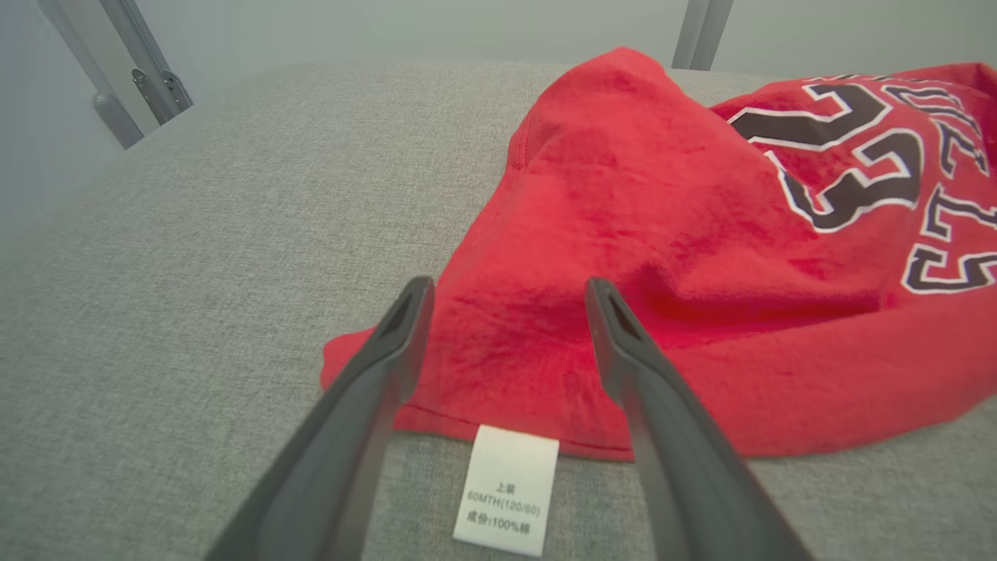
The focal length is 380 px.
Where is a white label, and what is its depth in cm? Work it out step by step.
Position in the image: (514, 456)
Endpoints: (465, 481), (550, 499)
Span in pixels = sqrt((550 - 465)^2 + (499 - 481)^2) = 87 px
True span: about 2.6 cm
Depth = focal length * true span / span in pixels = 380 * 2.6 / 87 = 11.4 cm
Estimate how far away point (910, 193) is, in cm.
14.3
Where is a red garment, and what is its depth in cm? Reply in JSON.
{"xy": [812, 297], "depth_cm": 13.4}
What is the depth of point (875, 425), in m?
0.114
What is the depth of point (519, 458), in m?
0.118
